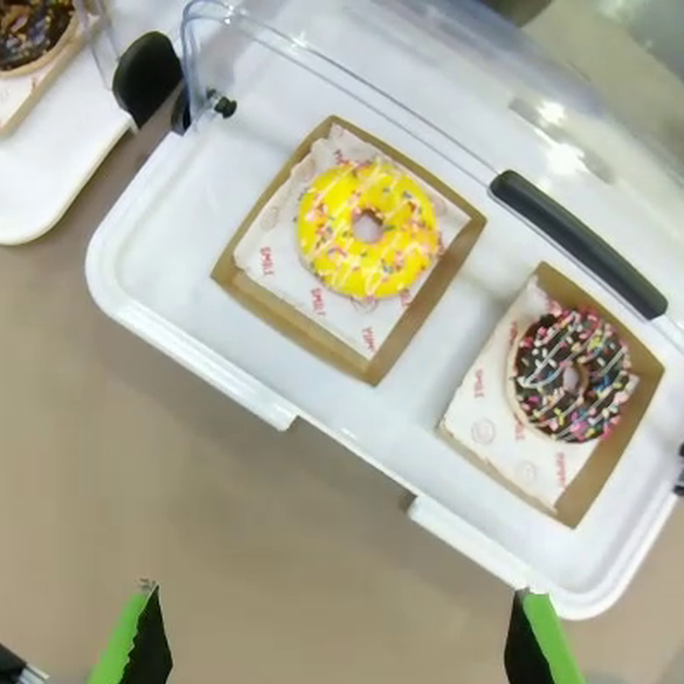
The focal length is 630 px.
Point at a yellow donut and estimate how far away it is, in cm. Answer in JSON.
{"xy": [360, 268], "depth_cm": 39.3}
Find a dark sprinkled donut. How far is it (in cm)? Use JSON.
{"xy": [7, 33], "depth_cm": 36.8}
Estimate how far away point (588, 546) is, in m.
0.442
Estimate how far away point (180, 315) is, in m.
0.413
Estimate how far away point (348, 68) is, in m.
0.409
